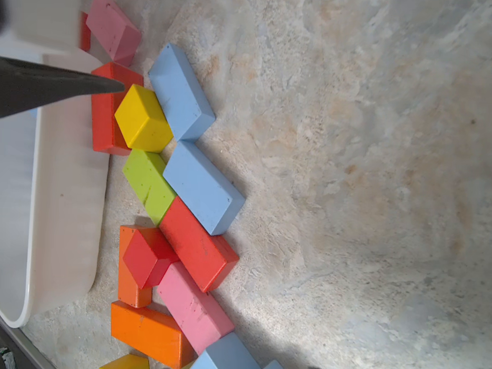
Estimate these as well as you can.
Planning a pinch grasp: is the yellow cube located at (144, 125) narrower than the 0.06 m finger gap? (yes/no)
Yes

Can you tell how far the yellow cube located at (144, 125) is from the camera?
Seen from the camera, the yellow cube located at (144, 125) lies at a depth of 0.195 m.

